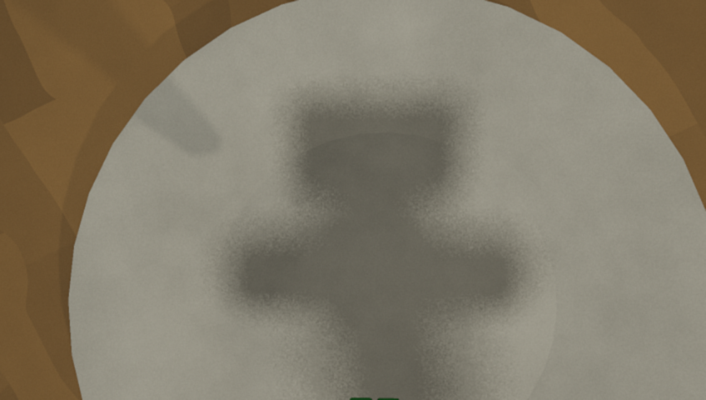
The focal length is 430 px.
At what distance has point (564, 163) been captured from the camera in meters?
0.18

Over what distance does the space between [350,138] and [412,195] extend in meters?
0.04

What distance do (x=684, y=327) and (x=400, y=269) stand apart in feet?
0.37

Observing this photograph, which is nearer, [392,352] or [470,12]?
[470,12]

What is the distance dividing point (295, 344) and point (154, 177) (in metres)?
0.10

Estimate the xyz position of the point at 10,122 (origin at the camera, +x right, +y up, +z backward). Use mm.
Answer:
(-160, 36, -204)

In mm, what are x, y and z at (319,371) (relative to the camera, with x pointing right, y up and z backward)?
(-15, -76, -194)

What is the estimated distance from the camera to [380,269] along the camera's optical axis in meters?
0.19

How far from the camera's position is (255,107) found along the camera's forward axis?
0.608 ft

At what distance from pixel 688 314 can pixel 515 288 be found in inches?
2.52

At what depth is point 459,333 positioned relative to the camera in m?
0.19

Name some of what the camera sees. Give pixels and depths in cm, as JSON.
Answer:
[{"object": "plate", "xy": [391, 220], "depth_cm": 19.1}]

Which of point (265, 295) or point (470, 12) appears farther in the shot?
point (265, 295)

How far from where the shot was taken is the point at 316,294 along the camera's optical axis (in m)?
0.19

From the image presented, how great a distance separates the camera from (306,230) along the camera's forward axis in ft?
0.63

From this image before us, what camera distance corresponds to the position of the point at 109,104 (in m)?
0.20

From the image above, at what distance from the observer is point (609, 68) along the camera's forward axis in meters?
0.17
